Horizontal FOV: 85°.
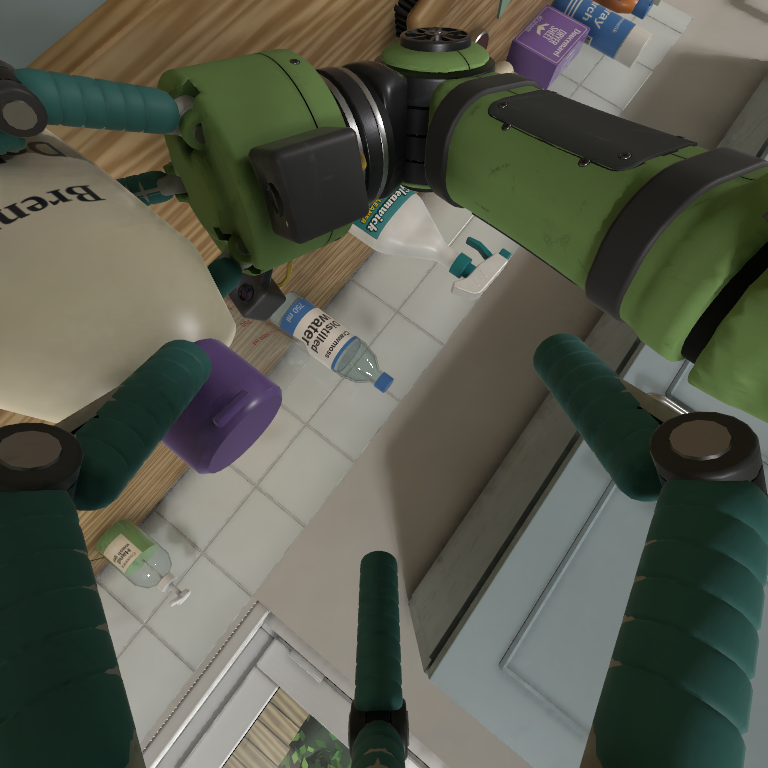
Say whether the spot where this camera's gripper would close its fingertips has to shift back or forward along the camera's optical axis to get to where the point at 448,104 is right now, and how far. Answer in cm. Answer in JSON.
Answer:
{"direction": "forward", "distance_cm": 5.9}

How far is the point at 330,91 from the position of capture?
0.180 m

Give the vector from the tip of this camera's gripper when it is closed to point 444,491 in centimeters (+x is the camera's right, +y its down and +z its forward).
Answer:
(11.9, 19.0, 67.2)

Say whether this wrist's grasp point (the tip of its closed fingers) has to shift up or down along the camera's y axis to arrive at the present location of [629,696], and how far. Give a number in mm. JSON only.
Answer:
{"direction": "down", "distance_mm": 19}

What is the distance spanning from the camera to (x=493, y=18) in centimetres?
70.6

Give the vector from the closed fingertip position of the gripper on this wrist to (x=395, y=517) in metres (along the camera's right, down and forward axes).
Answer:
(0.025, 0.236, 0.660)

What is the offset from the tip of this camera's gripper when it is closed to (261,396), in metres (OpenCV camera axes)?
(-0.033, -0.013, -0.006)

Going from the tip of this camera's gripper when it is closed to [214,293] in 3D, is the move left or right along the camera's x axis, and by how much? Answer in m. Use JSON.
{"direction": "left", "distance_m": 0.054}

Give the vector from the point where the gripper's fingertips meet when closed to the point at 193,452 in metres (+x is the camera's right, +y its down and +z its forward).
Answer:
(-0.050, 0.002, -0.013)

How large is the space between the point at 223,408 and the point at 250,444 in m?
0.028

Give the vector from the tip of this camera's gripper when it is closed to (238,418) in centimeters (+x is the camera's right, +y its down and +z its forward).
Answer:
(-3.8, -0.7, -1.2)

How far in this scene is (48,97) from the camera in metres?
0.120

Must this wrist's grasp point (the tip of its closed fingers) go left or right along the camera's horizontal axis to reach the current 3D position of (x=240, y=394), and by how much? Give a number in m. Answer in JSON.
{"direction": "left", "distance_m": 0.037}

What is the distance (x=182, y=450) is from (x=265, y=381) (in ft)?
0.099

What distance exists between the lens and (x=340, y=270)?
82.7 cm

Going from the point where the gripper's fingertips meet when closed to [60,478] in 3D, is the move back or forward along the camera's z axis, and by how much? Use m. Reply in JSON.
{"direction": "back", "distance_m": 0.064}

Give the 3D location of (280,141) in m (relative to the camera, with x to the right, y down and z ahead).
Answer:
(-0.037, -0.086, 0.148)

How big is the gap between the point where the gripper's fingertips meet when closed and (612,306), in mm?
98

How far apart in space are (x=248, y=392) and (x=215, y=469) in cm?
2.7

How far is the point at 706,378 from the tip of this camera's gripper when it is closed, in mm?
108
